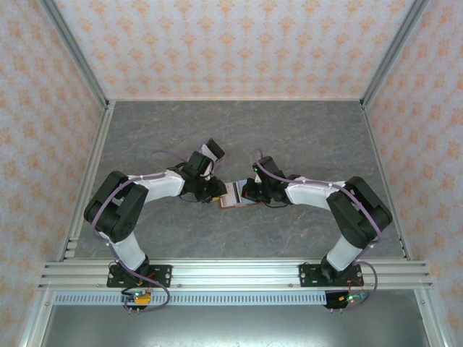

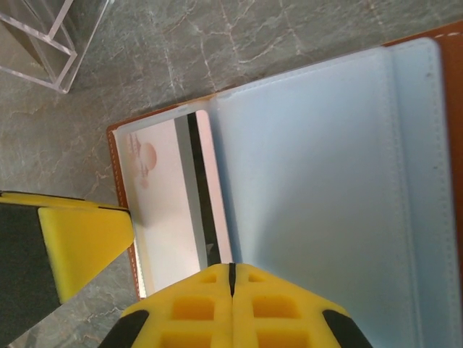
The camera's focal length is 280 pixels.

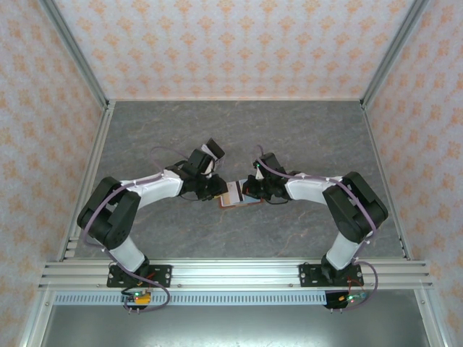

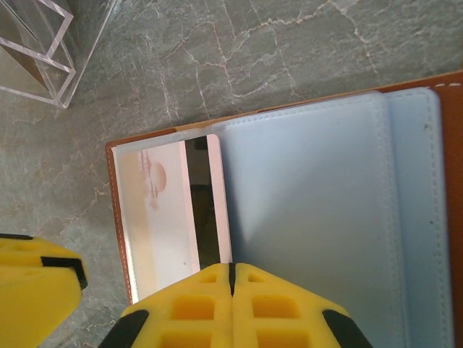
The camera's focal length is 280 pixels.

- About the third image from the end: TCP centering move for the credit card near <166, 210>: left 1.2 in / up 0.1 in
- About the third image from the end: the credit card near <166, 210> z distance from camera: 4.9 in
